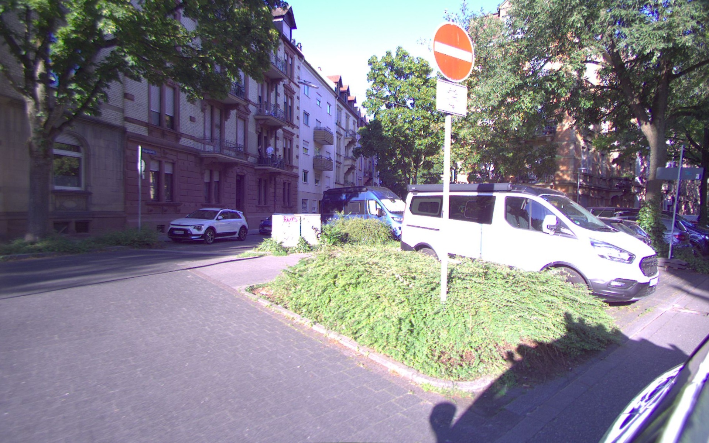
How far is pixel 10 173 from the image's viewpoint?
12230 mm

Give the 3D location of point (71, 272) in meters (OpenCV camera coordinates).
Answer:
(-5.55, 1.06, 7.33)

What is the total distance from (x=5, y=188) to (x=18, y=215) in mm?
938

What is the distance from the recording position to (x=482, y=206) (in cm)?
725

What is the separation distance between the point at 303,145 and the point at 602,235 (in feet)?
108

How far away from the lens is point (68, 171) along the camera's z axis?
16.8 metres

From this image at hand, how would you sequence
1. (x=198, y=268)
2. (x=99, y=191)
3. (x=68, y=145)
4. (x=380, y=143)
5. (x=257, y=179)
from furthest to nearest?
(x=257, y=179) > (x=380, y=143) > (x=68, y=145) > (x=99, y=191) > (x=198, y=268)

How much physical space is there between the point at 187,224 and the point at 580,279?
14.0m

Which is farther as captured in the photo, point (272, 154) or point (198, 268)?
point (272, 154)

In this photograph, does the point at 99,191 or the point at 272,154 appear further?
the point at 272,154

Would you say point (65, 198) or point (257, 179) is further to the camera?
point (257, 179)

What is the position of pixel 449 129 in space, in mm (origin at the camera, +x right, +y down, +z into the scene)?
(1059, -893, 3895)

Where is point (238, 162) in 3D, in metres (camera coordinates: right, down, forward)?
(-7.18, -3.37, 23.67)

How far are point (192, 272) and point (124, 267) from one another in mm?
1621

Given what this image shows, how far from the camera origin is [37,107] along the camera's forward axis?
940cm

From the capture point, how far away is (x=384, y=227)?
14.4 metres

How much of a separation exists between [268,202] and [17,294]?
2454cm

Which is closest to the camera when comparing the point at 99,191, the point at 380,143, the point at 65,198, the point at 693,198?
the point at 65,198

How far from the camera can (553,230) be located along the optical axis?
625cm

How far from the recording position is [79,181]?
14866 millimetres

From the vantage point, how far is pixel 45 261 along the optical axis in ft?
28.1

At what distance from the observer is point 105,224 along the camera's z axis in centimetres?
1558

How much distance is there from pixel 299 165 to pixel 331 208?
1766 cm
